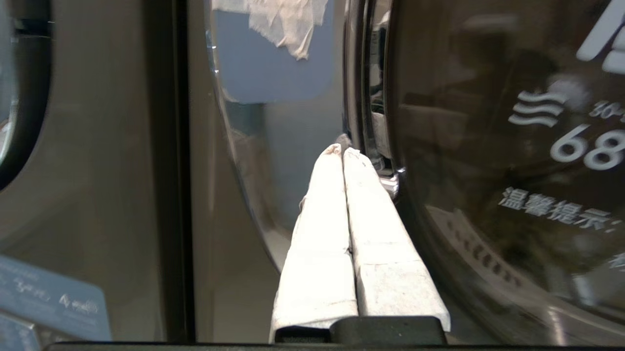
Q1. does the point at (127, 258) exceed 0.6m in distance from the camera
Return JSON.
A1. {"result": false}

